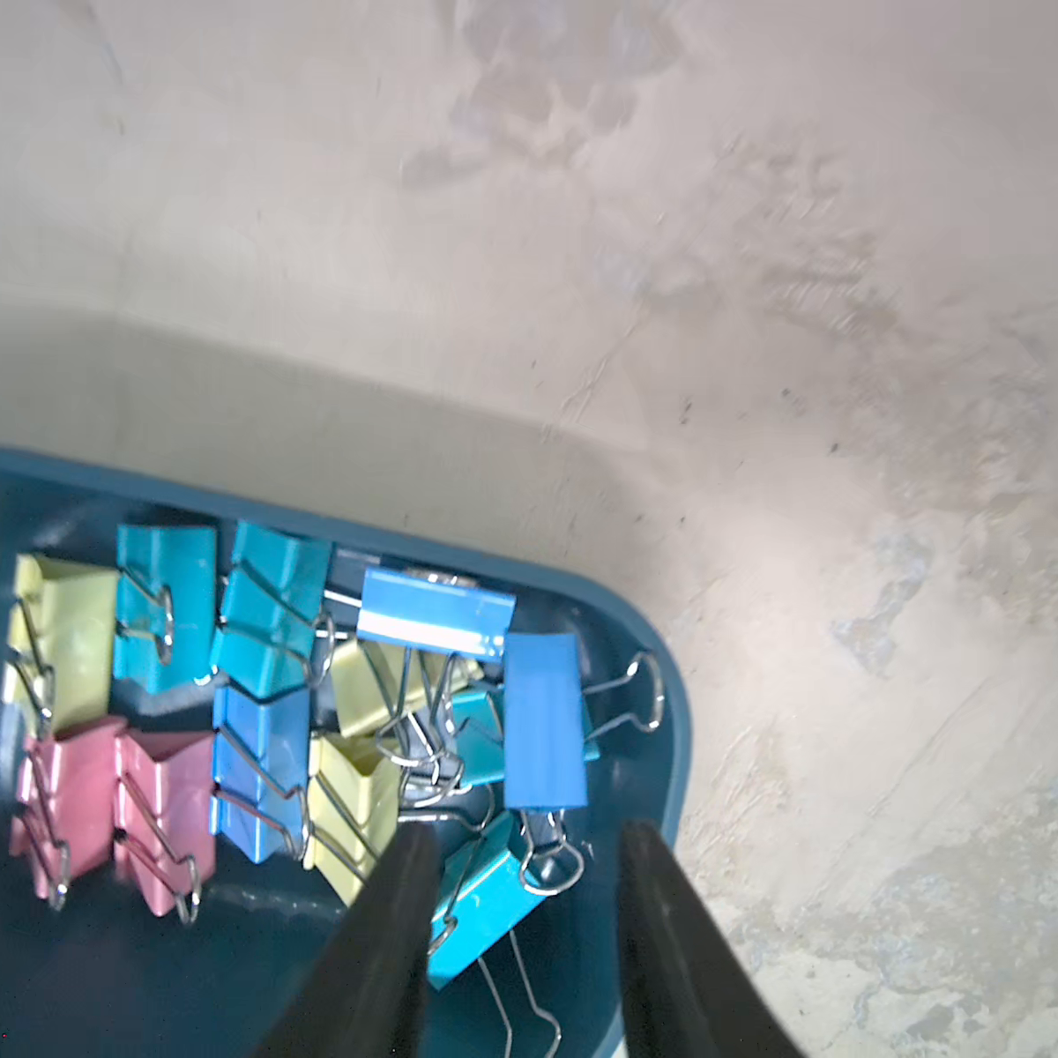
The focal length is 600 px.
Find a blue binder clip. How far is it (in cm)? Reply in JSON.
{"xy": [164, 604], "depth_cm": 20.3}
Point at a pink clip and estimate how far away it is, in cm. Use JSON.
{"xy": [164, 795], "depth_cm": 20.1}
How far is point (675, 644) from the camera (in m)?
0.245
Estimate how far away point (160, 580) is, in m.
0.200
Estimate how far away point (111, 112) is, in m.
0.212
